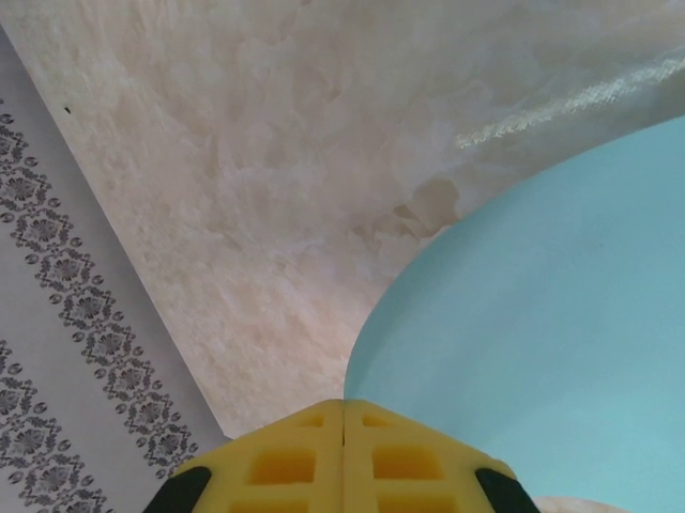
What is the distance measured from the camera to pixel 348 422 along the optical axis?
0.078 meters

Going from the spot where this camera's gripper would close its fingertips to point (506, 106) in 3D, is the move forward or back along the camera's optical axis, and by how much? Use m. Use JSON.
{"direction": "forward", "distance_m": 0.067}

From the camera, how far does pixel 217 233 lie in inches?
14.40

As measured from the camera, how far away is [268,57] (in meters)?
0.233

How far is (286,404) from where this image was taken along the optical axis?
427mm

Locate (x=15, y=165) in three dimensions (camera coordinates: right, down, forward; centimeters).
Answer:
(-42.2, -12.4, 53.6)

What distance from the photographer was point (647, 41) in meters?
0.126

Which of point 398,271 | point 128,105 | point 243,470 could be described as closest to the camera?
point 243,470

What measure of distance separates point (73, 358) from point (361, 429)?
0.614m

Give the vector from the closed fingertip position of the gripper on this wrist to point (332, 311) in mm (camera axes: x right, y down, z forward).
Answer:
(-8, 0, 206)

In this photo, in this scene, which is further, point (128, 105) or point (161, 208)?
point (161, 208)

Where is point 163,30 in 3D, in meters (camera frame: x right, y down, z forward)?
(-0.125, -0.161, 0.289)

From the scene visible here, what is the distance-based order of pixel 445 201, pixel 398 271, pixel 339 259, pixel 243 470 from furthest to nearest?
pixel 339 259
pixel 398 271
pixel 445 201
pixel 243 470

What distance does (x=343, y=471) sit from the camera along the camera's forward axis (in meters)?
0.062

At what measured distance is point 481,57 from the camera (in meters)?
0.159

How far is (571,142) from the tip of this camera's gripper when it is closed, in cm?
12.7

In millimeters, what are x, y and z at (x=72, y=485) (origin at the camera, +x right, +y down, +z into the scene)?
(-357, 296, 548)

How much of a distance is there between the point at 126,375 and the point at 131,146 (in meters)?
0.349

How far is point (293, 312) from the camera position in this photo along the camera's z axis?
336 millimetres

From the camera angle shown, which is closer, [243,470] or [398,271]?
[243,470]

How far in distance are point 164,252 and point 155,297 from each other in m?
0.124

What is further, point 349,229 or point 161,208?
point 161,208

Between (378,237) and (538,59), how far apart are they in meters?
0.118

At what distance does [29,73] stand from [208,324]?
1.292 ft

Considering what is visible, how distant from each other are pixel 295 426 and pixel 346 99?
174mm

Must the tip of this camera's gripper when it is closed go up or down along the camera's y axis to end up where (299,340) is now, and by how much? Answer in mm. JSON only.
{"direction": "down", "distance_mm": 31}

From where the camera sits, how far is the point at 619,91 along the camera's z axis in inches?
5.31
